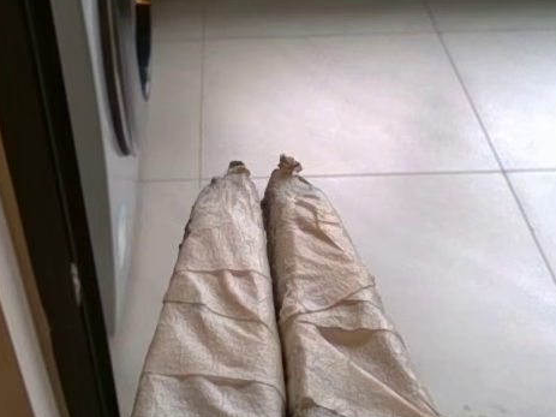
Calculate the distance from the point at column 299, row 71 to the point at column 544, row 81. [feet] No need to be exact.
Approx. 2 feet
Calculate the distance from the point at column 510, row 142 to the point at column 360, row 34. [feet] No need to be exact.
Approx. 2 feet
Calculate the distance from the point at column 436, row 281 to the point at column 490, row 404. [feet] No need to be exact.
Approx. 1 foot
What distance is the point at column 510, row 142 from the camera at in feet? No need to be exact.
Approx. 6 feet
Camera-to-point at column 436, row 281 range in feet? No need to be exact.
Approx. 5 feet
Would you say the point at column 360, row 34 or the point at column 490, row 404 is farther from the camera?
The point at column 360, row 34
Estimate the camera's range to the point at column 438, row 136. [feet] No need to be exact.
Approx. 6 feet
